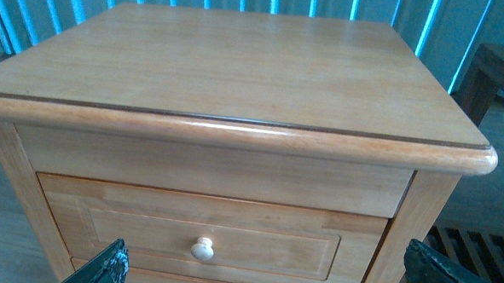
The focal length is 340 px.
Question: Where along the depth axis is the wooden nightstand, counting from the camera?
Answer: 0.299 meters

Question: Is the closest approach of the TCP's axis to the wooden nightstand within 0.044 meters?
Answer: no

